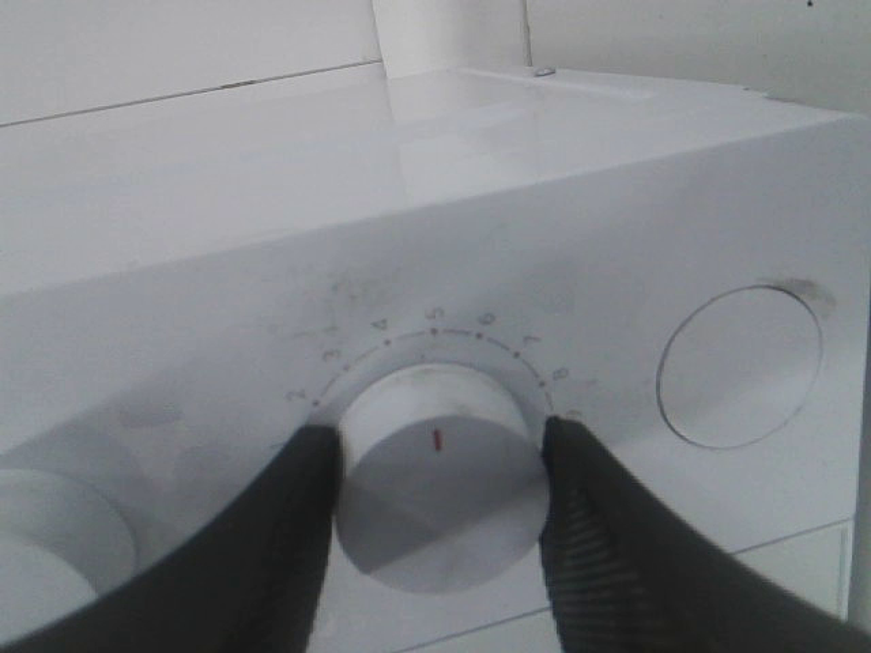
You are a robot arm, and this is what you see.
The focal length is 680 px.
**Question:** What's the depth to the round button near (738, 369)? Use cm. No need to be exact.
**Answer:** 14 centimetres or so.

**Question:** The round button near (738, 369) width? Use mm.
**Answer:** Close to 36 millimetres.

